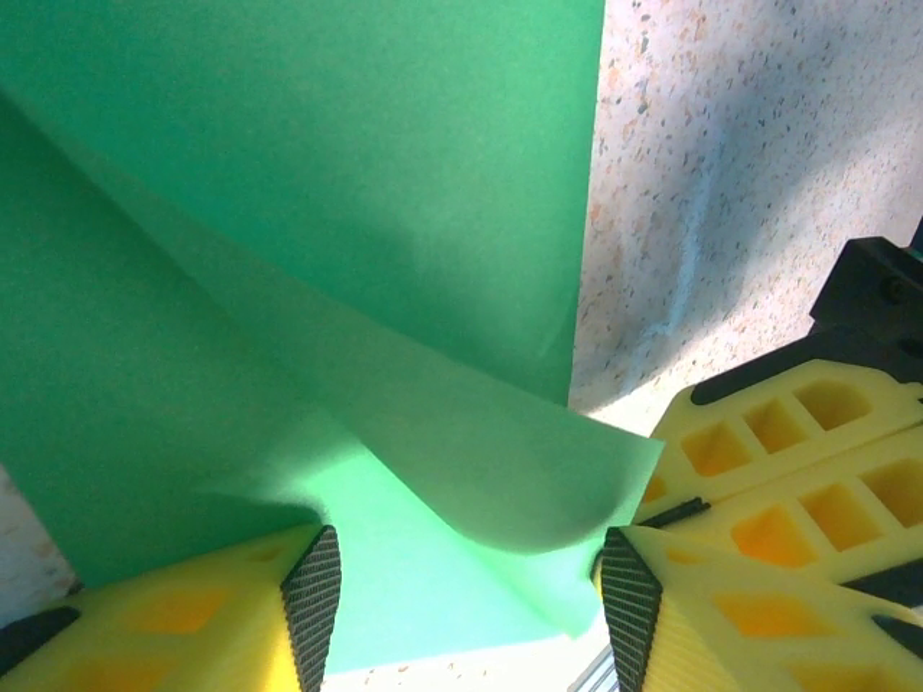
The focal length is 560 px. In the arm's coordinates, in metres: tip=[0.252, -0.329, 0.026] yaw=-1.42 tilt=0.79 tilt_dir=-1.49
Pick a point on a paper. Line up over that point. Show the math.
Paper: pixel (476, 476)
Going straight down, the gripper lands at: (419, 510)
Offset right in the picture ≈ 0.009 m
Offset up in the picture ≈ 0.007 m
Picture right, in the arm's axes = (cos(yaw), sin(yaw)) = (cos(-1.42), sin(-1.42)) = (0.150, -0.989)
Picture up, in the arm's axes = (-sin(yaw), cos(yaw)) = (0.989, 0.150)
Move = offset right × picture right + offset up × picture up = 0.009 × (0.150, -0.989) + 0.007 × (0.989, 0.150) = (0.008, -0.008) m
New position = tip + move = (0.252, -0.329) + (0.008, -0.008) = (0.260, -0.337) m
Length of the move = √(0.008² + (-0.008)²) = 0.011 m
Lined up before moving (within 0.02 m)? 0.011 < 0.02, so yes
